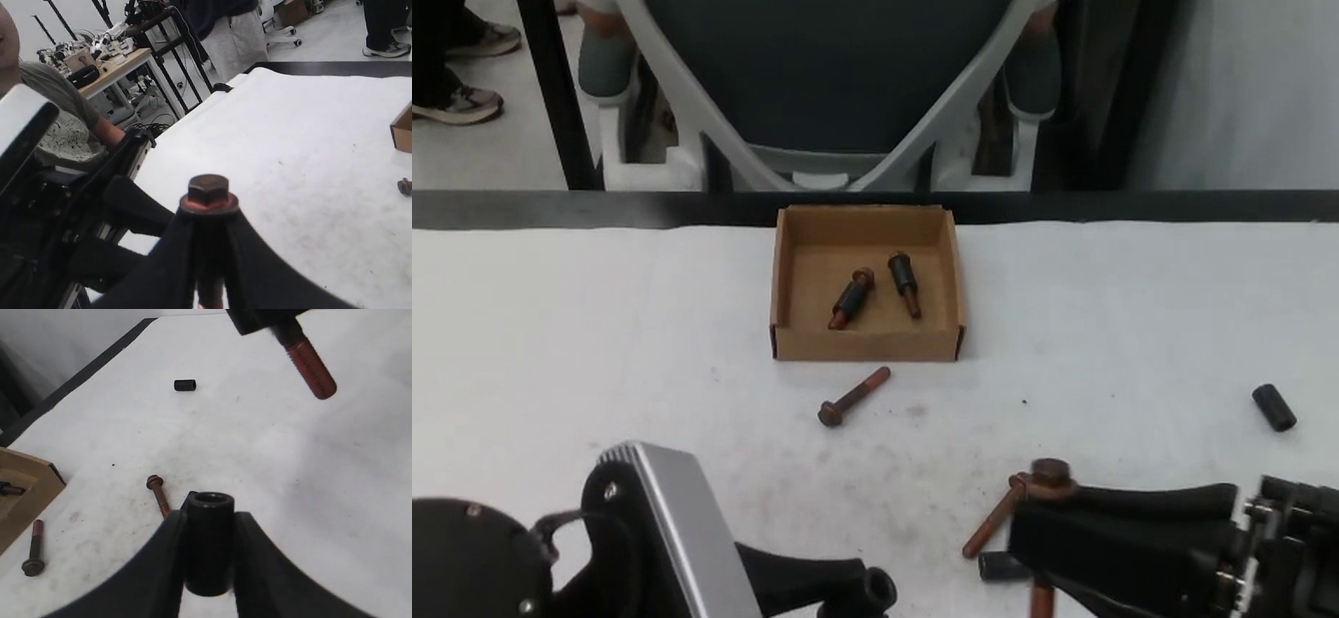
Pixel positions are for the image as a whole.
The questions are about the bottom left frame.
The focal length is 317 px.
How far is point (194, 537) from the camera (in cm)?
10.7
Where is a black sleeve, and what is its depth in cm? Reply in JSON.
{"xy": [207, 550], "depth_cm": 10.6}
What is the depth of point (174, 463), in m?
0.401
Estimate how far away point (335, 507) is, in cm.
30.3
